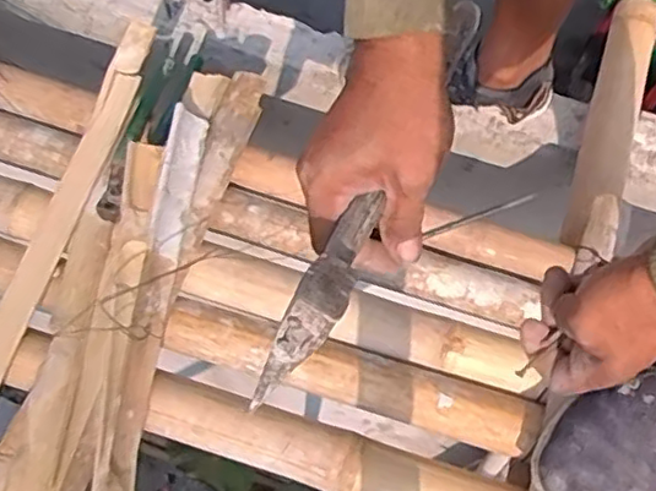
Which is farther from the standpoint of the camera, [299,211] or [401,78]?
[299,211]

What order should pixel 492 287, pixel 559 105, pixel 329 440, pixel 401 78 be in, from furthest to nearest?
pixel 559 105 > pixel 492 287 > pixel 329 440 > pixel 401 78

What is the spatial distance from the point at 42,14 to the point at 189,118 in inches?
20.16

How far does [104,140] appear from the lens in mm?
818

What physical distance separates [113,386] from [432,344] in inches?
12.47

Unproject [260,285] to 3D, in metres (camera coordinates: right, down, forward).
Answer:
(-0.071, 0.042, 0.778)

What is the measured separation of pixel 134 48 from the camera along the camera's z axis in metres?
0.834

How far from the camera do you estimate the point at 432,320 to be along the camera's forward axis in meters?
0.772

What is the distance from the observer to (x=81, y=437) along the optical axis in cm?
69.0

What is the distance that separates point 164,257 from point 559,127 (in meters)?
0.595

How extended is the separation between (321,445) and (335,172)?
0.390 meters

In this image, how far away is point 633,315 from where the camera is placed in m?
0.401

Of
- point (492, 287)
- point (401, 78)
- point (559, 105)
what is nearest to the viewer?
point (401, 78)

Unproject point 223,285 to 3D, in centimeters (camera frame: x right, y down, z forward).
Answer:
(-11.1, 4.3, 78.7)

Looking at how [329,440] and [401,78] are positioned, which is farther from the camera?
[329,440]

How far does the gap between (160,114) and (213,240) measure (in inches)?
7.10

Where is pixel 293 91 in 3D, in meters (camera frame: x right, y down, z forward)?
(-0.051, -0.229, 1.086)

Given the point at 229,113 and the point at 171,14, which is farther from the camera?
the point at 171,14

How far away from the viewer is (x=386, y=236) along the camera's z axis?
44.4cm

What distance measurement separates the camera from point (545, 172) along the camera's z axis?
1.102 m

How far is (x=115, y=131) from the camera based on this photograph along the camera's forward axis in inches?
32.41

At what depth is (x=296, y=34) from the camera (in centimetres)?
108.9

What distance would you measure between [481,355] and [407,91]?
16.92 inches
